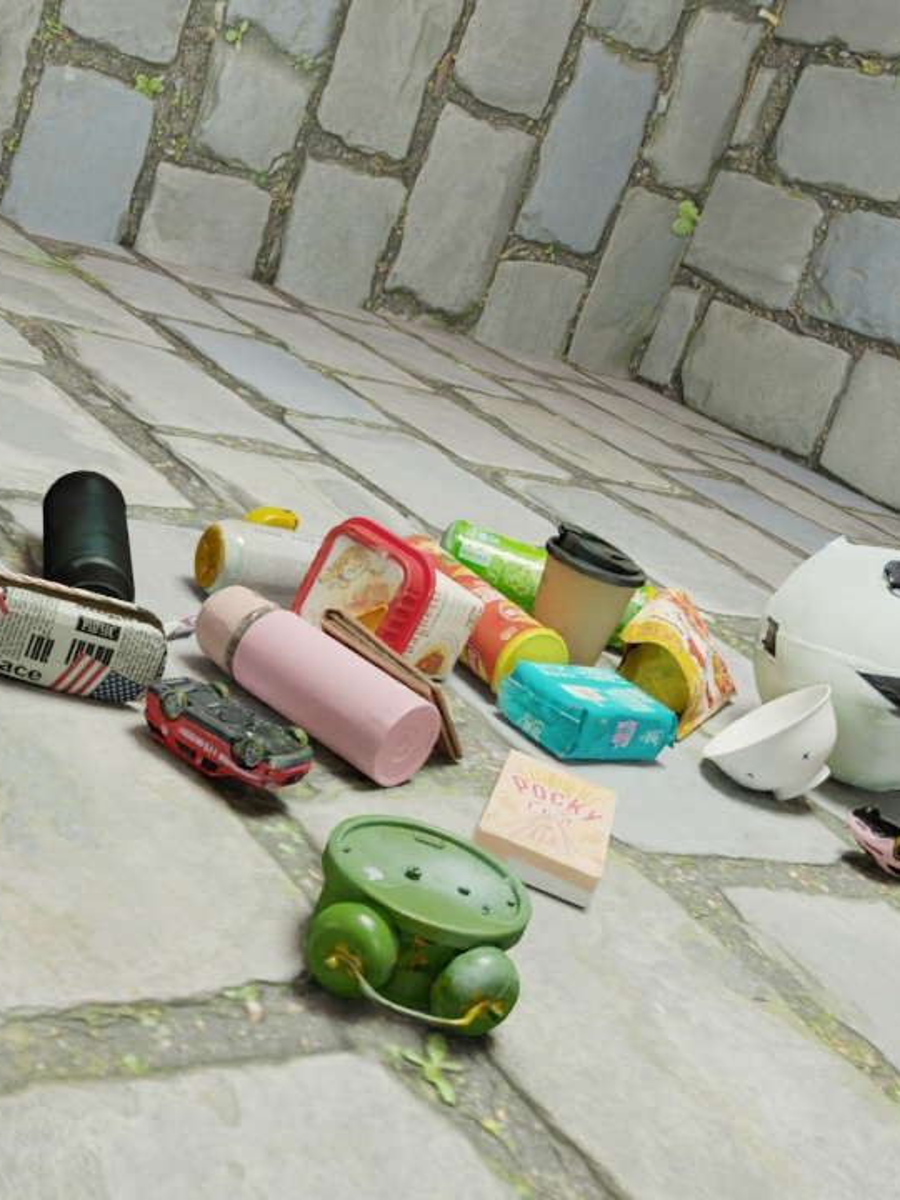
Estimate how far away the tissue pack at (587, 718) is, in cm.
124.7
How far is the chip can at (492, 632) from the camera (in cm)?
134.5
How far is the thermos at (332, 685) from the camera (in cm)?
109.0
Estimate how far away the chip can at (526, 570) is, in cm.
152.7
